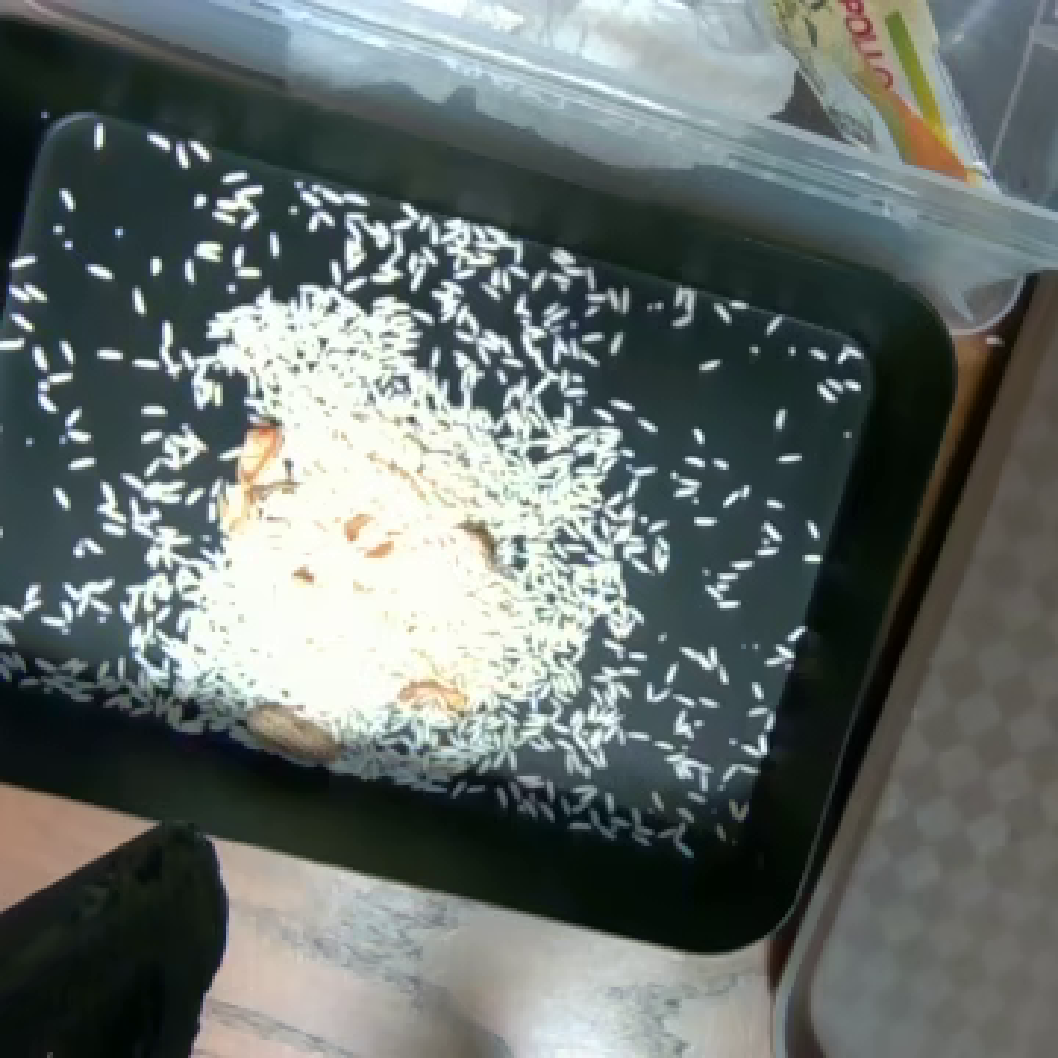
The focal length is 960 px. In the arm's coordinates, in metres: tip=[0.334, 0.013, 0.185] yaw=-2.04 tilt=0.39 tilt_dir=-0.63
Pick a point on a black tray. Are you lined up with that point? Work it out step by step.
Black tray: at (4, 74)
Where the gripper would land: (594, 595)
Error right in the image: about -0.153 m
Error up in the image: about 0.139 m
Image right, in the arm's axes = (cos(yaw), sin(yaw)) = (cos(-2.04), sin(-2.04)) = (-0.452, -0.892)
Image up, in the arm's axes = (-sin(yaw), cos(yaw)) = (0.892, -0.452)
Move = error right * image right + error up * image up = -0.153 * (-0.452, -0.892) + 0.139 * (0.892, -0.452) = (0.193, 0.074) m
Target = tip + move = (0.334, 0.013) + (0.193, 0.074) = (0.527, 0.087) m
Length of the move = sqrt(0.193^2 + 0.074^2) = 0.207 m
Lined up (within 0.02 m)? 0.207 >= 0.02, so no
